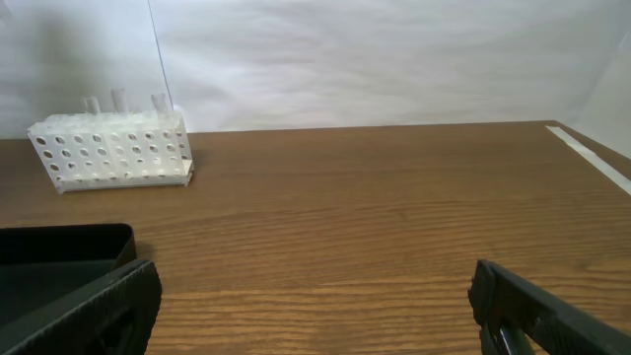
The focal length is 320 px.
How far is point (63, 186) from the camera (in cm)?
44.3
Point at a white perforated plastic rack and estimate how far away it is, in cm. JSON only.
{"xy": [121, 149], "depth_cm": 42.0}
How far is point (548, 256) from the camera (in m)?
0.34
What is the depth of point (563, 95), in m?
0.64
